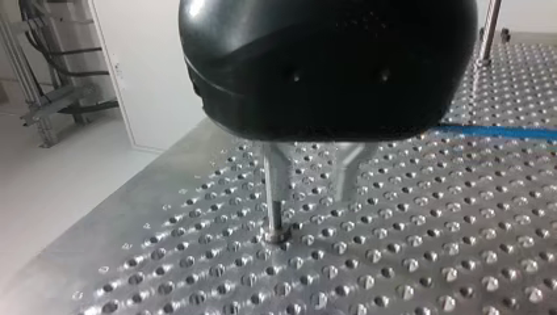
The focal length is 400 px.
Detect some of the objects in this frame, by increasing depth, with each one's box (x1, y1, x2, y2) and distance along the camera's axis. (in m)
- metal rod: [263, 143, 290, 243]; 0.219 m
- metal rod: [477, 0, 502, 66]; 0.458 m
- white cabinet: [89, 0, 204, 151]; 1.416 m
- metal frame: [0, 10, 95, 147]; 1.846 m

